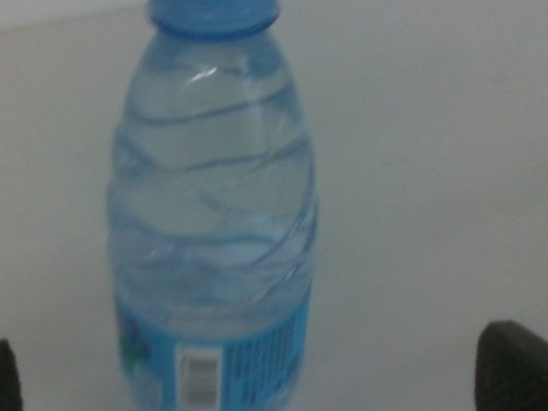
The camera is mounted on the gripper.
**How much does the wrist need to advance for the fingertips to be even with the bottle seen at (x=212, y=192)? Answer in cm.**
8.9

